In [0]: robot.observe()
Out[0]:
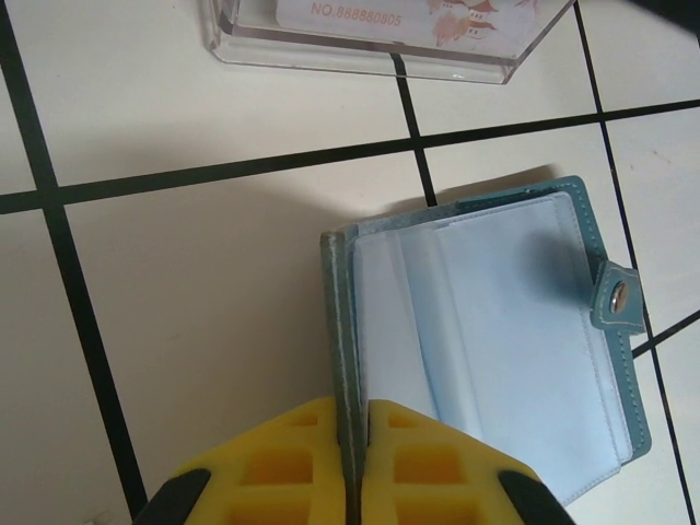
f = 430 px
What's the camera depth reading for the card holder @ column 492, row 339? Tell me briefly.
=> It's about 5.3 inches away.
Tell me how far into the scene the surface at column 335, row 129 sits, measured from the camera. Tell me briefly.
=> It's about 4.9 inches away.
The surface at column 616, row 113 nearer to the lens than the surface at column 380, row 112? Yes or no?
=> no
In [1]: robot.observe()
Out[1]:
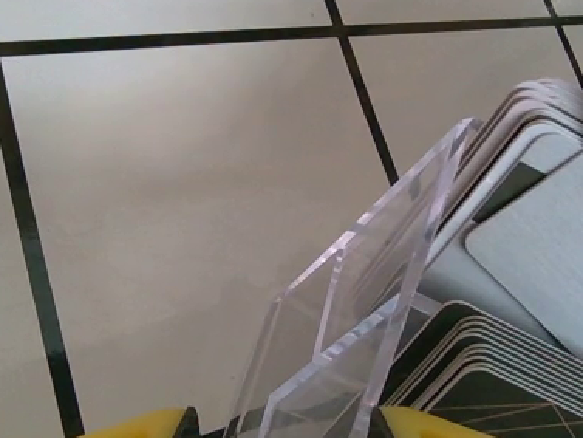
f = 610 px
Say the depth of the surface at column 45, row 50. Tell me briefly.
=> Roughly 5.8 inches.
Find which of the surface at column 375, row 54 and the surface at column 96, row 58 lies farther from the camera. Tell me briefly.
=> I think the surface at column 375, row 54.
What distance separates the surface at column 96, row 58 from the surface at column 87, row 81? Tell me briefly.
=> Roughly 0.3 inches.
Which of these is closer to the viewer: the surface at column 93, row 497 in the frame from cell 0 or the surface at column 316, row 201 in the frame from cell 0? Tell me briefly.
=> Closer: the surface at column 93, row 497 in the frame from cell 0
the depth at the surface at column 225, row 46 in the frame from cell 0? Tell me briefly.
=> It's 4.4 inches away.
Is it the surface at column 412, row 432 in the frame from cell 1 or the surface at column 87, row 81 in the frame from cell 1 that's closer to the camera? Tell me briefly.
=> It's the surface at column 412, row 432 in the frame from cell 1.
